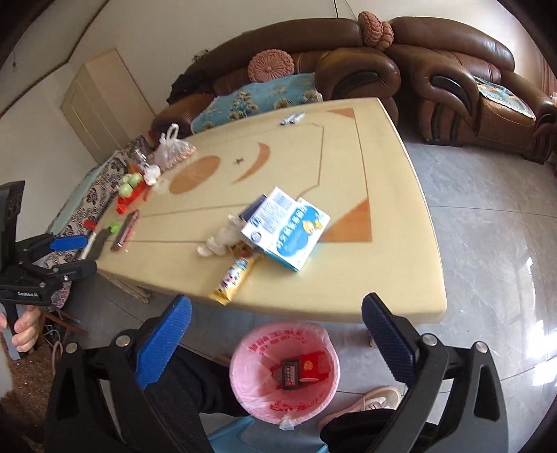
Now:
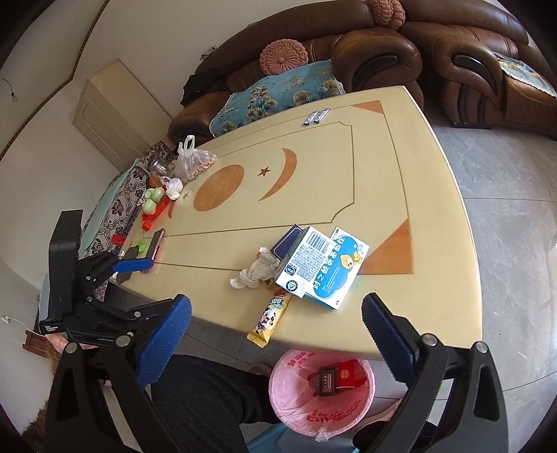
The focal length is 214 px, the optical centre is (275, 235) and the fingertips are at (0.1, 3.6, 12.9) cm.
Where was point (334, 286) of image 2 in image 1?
[296, 247]
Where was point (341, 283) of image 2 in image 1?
[302, 245]
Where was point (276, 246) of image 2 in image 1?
[245, 213]
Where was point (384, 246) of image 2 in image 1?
[344, 219]
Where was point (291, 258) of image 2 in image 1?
[257, 211]
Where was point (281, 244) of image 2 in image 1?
[249, 211]
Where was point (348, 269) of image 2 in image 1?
[310, 234]
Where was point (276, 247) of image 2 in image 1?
[244, 214]
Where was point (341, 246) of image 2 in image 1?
[304, 214]
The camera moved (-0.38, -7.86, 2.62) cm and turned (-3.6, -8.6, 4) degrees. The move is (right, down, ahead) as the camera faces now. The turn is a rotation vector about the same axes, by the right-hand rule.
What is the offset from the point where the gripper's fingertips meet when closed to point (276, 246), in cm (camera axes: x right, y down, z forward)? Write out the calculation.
Match in image 1: (245, 213)
Lens distortion: small
Without the rotation = (245, 213) rotated by (3.6, 8.6, -4) degrees = (275, 201)
Disparity in y = 201 - 246 = -45 px
Pixels from centre = 201 - 235 = -34 px
Depth = (focal length * move down - pixels from centre * move ahead) / disparity = (214 * (-7.86) - (-34) * 2.62) / (-45) = (-1682.04 - (-89.08)) / (-45) = -1592.96 / (-45) = 35.4 cm
Right of the camera = (x - centre x) * depth / focal length = (276 - 275) * 35.4 / 214 = 0.2 cm
Down from the camera = (y - centre y) * depth / focal length = (246 - 235) * 35.4 / 214 = 1.8 cm
Offset = (right, down, depth) - fingertips = (0.2, 1.8, 35.4) - (0.1, 3.6, 12.9) = (0.1, -1.8, 22.5) cm
Would closing now pinch that exact spot? no
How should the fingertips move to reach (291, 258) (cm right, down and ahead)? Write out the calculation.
Match in image 1: (257, 211)
Lens distortion: small
Without the rotation = (257, 211) rotated by (3.6, 8.6, -4) degrees = (287, 198)
Disparity in y = 198 - 258 = -60 px
Pixels from centre = 198 - 235 = -37 px
Depth = (focal length * move down - pixels from centre * move ahead) / disparity = (214 * (-7.86) - (-37) * 2.62) / (-60) = (-1682.04 - (-96.94)) / (-60) = -1585.1 / (-60) = 26.4 cm
Right of the camera = (x - centre x) * depth / focal length = (291 - 275) * 26.4 / 214 = 2.0 cm
Down from the camera = (y - centre y) * depth / focal length = (258 - 235) * 26.4 / 214 = 2.8 cm
Offset = (right, down, depth) - fingertips = (2.0, 2.8, 26.4) - (0.1, 3.6, 12.9) = (1.9, -0.8, 13.5) cm
Would closing now pinch that exact spot? no
